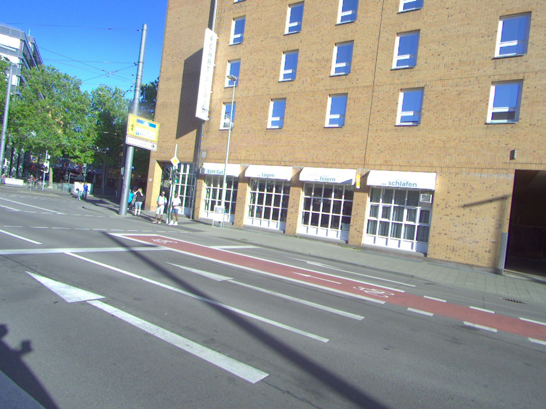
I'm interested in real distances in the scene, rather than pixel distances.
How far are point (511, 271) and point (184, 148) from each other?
825 inches

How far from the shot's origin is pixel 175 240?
12.8 metres

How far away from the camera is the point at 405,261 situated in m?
14.3

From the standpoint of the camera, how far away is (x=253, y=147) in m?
21.2

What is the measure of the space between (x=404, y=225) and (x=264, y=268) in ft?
31.7

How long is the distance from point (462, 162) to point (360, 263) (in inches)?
269

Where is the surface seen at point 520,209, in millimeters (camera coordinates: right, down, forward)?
(20210, 390, 26862)

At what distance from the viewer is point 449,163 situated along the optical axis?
49.6 feet

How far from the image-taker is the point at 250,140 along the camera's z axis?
2140 cm

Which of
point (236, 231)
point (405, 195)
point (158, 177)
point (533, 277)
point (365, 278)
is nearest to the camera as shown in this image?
point (365, 278)

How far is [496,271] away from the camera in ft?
45.2

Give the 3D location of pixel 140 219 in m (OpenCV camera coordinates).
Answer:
(-7.96, 0.88, 20.46)

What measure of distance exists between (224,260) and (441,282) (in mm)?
7122

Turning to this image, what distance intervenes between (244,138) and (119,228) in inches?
389

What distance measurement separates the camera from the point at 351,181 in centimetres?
1719

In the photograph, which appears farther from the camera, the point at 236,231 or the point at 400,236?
the point at 236,231

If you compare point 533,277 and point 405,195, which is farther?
point 405,195

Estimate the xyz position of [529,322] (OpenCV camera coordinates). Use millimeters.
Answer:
(5382, 2391, 6841)

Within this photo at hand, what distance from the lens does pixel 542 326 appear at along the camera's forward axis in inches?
263

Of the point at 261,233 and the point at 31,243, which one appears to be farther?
the point at 261,233

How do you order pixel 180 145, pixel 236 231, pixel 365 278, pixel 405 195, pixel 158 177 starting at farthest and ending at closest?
pixel 158 177, pixel 180 145, pixel 236 231, pixel 405 195, pixel 365 278

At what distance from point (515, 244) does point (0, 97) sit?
210ft

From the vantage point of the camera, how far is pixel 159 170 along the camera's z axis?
87.6 ft
